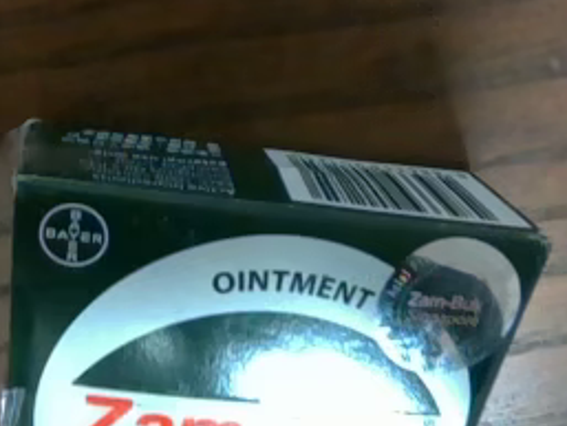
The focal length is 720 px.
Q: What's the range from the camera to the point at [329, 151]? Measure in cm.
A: Around 10.4 cm.
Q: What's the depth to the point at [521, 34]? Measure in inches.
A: Around 4.0 in.
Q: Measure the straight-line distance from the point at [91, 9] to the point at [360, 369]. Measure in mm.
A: Around 56 mm.
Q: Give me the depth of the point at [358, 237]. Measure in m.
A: Around 0.082 m.
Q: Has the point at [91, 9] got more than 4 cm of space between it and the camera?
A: Yes.
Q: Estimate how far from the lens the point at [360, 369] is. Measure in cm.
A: Around 8.6 cm.
